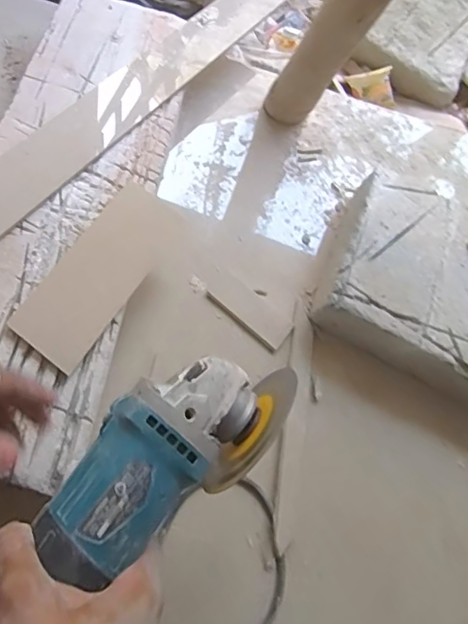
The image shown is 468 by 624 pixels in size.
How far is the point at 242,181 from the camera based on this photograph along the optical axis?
2.175ft

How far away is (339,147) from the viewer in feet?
2.340

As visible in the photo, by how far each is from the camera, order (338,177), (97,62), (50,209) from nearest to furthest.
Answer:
(50,209), (97,62), (338,177)

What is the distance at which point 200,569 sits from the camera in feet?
1.771

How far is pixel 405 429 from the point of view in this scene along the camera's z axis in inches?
24.41

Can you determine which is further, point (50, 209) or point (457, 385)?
point (457, 385)

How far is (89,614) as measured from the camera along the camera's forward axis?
0.984 ft

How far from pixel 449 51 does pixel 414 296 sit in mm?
462

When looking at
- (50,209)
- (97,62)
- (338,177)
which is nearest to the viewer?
(50,209)

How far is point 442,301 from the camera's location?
1.936ft

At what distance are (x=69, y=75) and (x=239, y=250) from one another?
309mm

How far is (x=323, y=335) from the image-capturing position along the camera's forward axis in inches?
24.66

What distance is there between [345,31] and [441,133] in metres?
0.281

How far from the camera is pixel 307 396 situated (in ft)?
1.984

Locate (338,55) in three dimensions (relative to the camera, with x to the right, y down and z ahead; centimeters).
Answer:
(12.0, -30.4, 57.0)

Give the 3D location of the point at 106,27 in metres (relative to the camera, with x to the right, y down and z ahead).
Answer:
(-0.168, -0.387, 0.592)

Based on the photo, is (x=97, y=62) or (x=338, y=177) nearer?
(x=97, y=62)

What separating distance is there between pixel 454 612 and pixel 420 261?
0.317 m

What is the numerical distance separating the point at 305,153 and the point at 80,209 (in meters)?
0.335

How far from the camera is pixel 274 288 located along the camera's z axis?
632 millimetres

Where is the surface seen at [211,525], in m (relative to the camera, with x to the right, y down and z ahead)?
(-0.032, 0.189, 0.554)

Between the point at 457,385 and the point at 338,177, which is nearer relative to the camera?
the point at 457,385

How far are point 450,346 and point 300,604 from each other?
0.276m
